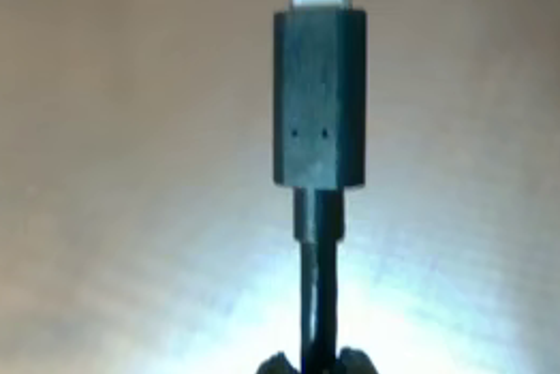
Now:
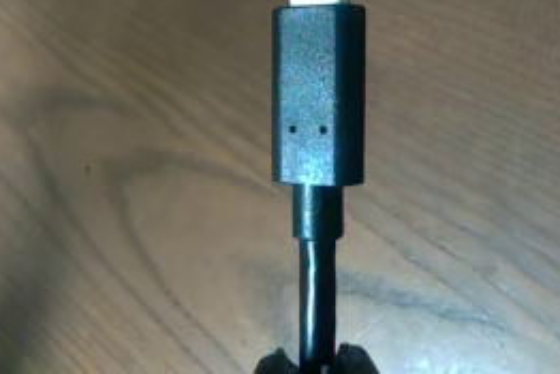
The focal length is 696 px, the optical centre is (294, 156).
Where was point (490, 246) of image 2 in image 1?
[68, 243]
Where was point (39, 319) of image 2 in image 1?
out of view
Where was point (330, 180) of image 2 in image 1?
moved
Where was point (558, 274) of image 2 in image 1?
[133, 255]
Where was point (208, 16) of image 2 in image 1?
out of view
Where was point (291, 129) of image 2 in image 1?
moved
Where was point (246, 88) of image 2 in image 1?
out of view
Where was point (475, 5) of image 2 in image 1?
out of view
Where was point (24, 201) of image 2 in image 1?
out of view
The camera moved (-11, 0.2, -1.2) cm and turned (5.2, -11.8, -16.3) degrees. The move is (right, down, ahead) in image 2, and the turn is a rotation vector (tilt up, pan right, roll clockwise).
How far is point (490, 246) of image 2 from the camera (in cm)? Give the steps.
Match in image 1: (68, 243)
Lens distortion: small
With the camera's turn undone = (68, 243) rotated by (-5.2, 11.8, 16.3) degrees = (192, 257)
Parallax in x = 192 − 490 = -298 px
Pixels from centre = 192 − 294 = -102 px
Depth = (focal length × move right − pixels from centre × move ahead) ÷ parallax = (696 × (-11) − (-102) × (-1.2)) ÷ (-298) = (-7656 − 122.4) ÷ (-298) = -7778.4 ÷ (-298) = 26.1 cm
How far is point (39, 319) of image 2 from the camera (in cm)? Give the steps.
Match in image 1: out of view, so can't triangulate
Estimated depth ≈ 37.6 cm
